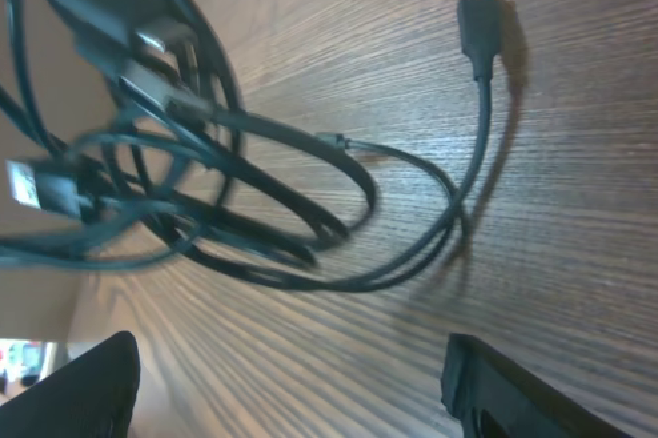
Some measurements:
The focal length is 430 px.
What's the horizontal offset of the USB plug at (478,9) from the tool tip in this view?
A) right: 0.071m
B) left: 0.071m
A) right: 0.071m

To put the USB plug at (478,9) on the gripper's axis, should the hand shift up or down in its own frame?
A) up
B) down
A) up

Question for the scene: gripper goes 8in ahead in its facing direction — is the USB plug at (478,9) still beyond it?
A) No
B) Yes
A) No

